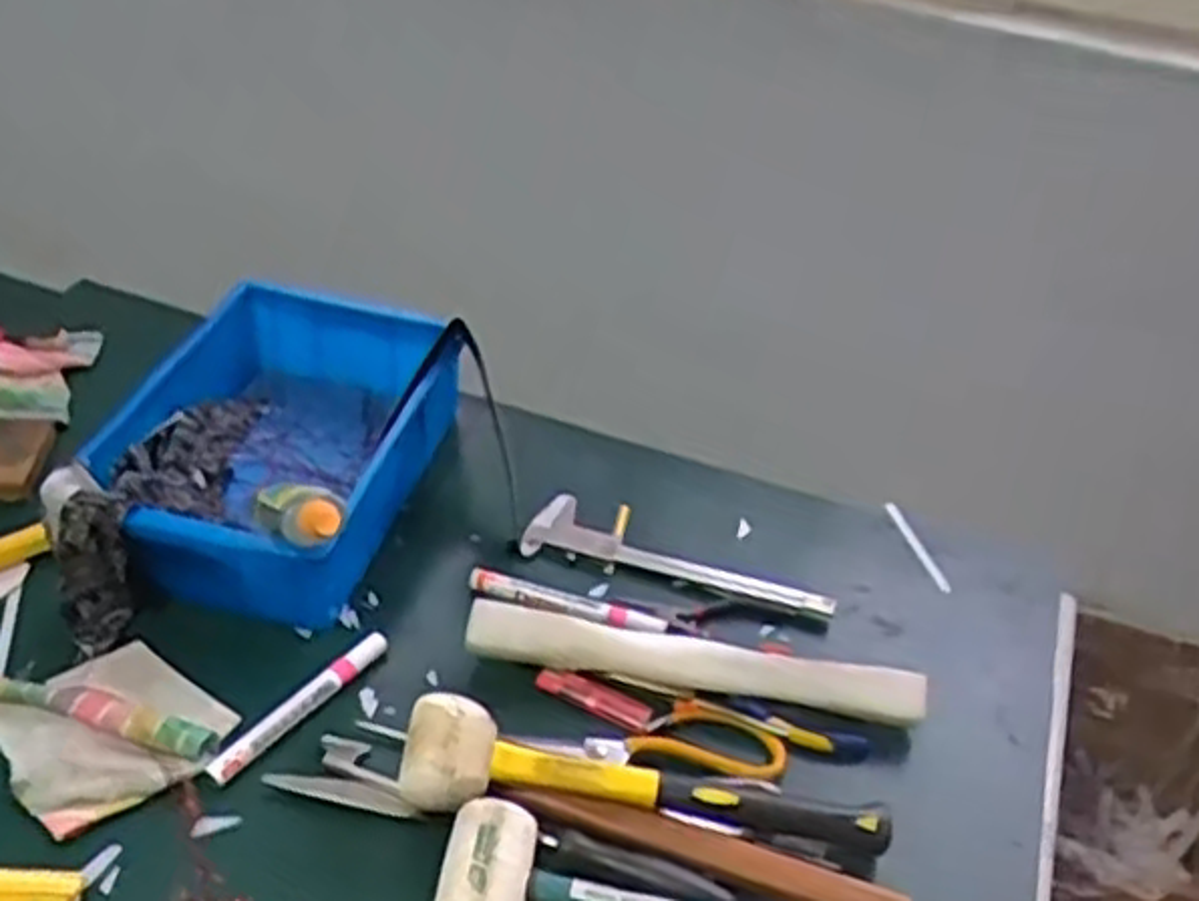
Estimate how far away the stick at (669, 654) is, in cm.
77.3
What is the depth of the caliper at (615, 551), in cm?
87.5
